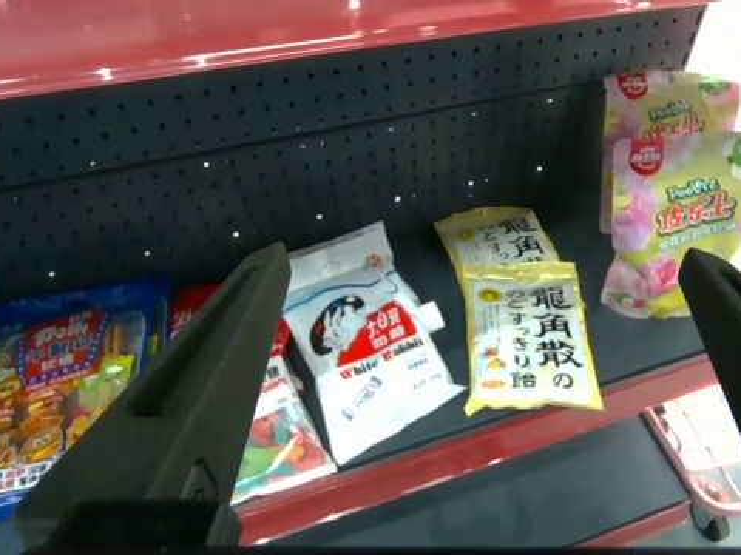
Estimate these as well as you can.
The true length of the white candy bag at (x=355, y=318), not its pixel size, is 21.3 centimetres.
The physical width of the yellow lozenge bag at (x=528, y=330) comes out to 12.3 centimetres.
The white candy bag at (x=355, y=318) is approximately 12.4 centimetres in width.
